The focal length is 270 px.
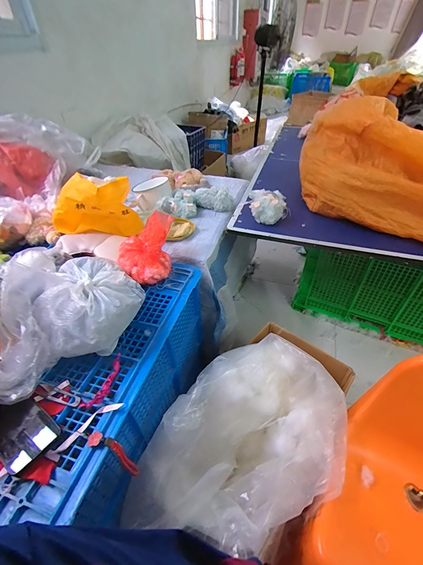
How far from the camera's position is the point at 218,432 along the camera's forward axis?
625mm

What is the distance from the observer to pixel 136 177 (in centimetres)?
124.2

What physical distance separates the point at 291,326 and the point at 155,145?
4.004 feet

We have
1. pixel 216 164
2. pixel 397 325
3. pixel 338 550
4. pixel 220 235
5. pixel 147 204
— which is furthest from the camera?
pixel 216 164

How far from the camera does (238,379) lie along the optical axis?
0.642 m

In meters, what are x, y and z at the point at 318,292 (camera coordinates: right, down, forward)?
(0.492, 0.048, 1.238)

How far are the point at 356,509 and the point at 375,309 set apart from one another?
0.826 m

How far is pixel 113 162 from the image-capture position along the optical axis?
1.444 meters

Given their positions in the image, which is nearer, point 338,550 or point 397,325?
point 338,550

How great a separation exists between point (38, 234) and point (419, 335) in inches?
58.28

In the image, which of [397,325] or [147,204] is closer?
[147,204]

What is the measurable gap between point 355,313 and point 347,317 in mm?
39

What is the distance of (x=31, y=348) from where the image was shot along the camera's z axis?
18.76 inches

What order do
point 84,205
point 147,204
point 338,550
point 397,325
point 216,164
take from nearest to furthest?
point 338,550, point 84,205, point 147,204, point 397,325, point 216,164

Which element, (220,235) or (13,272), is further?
(220,235)

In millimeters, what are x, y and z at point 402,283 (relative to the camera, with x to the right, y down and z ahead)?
(733, 2, 1036)

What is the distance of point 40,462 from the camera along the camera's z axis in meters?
0.414

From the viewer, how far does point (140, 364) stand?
0.541 m

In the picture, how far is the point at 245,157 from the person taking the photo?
2.312m

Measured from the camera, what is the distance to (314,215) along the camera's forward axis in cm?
93.2

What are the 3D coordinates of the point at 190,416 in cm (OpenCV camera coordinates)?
(-4.1, 26.7, 54.0)

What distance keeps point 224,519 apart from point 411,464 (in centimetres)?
40.1

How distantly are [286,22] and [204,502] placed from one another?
2.924m
